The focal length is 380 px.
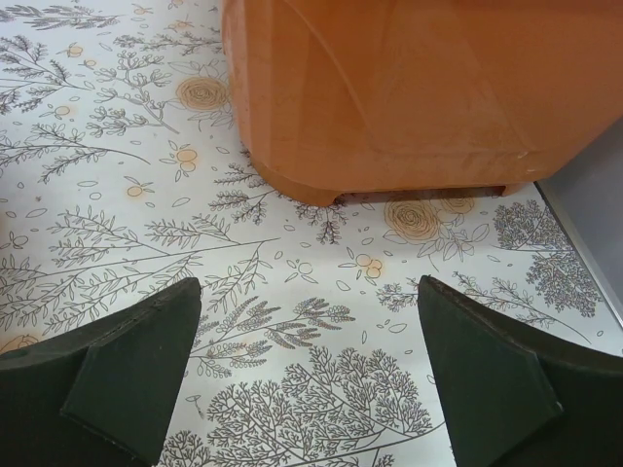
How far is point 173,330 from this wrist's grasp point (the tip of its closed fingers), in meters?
0.05

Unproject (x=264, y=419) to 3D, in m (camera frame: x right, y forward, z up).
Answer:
(-0.022, 0.179, -0.086)

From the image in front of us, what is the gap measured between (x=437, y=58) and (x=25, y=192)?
0.770 feet

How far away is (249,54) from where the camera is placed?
17.1 centimetres

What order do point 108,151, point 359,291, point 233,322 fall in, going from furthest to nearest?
point 108,151 > point 359,291 > point 233,322

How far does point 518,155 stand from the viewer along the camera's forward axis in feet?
0.76

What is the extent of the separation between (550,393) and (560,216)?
27.6cm

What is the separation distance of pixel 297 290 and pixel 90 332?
134 millimetres

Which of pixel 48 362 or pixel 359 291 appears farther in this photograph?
pixel 359 291

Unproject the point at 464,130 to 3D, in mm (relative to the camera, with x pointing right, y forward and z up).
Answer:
(81, 201, 57)

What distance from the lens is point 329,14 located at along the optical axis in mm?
135

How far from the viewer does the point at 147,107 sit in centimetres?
27.4

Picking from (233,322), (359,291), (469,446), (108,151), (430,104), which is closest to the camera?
(469,446)

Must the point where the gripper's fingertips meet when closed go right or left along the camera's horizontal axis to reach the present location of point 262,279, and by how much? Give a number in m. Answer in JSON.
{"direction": "left", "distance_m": 0.027}

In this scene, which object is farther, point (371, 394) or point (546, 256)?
point (546, 256)

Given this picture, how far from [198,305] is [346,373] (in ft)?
0.29

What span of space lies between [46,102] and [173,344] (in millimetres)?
237

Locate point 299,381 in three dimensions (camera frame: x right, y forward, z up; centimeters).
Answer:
(-0.6, 19.0, -7.2)

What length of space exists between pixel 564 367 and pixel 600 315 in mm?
225

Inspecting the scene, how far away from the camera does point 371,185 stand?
0.23 metres

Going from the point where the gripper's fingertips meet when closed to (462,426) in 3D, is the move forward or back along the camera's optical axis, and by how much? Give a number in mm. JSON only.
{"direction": "back", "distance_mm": 43}

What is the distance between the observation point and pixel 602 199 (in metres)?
0.29

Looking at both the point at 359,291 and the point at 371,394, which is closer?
the point at 371,394

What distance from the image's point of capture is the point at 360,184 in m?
0.23

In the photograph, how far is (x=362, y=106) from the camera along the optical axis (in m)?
0.17

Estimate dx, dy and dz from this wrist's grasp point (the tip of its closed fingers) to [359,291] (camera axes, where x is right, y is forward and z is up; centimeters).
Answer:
(2.9, 7.3, -1.2)

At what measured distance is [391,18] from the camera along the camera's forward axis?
13.5 centimetres
